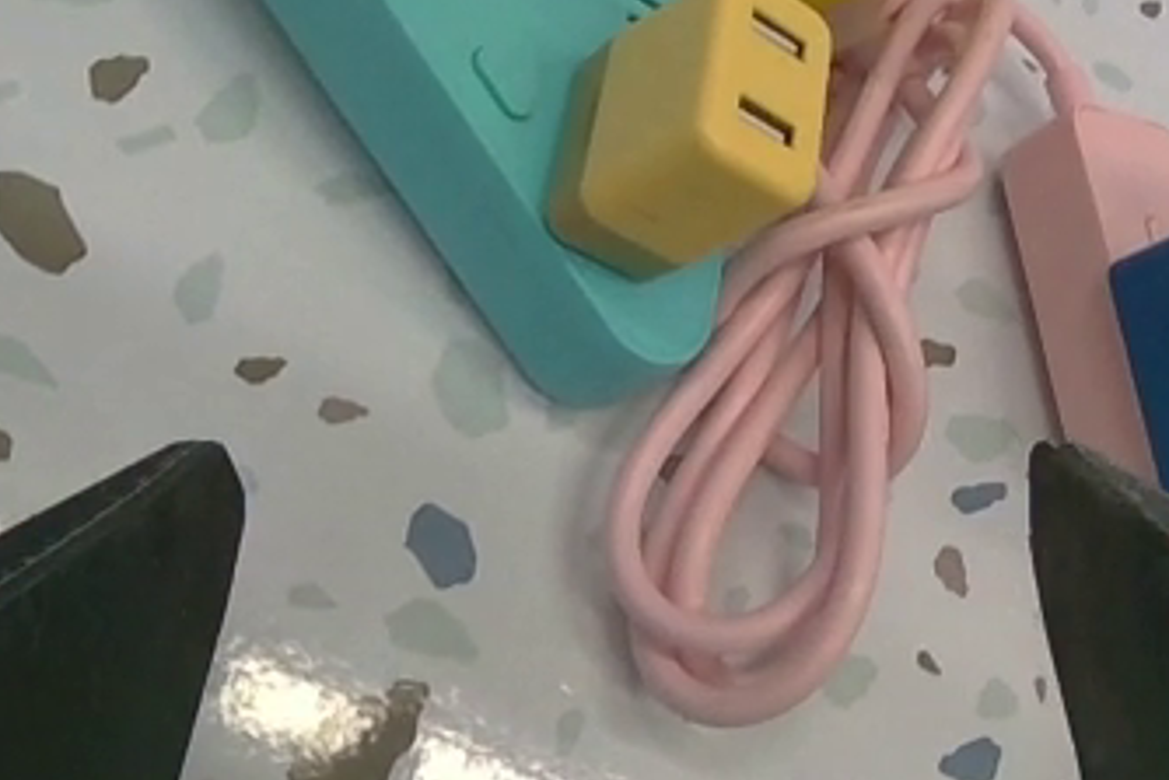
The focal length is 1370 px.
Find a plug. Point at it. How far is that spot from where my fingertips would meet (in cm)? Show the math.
Where the fingertips would meet: pixel (629, 478), depth ≈ 14.8 cm
Plug: pixel (694, 127), depth ≈ 21.3 cm
Ahead = object depth - fingertip depth = 21.3 - 14.8 = 6.5 cm
Right of the fingertips ≈ 0.7 cm
Down from the fingertips ≈ -4.4 cm
Straight-line distance = √(ahead² + right² + down²) = √(6.5² + 0.7² + (-4.4)²) = 7.9 cm
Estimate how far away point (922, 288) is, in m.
0.327
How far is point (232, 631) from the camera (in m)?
0.228
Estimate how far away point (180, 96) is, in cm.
26.1
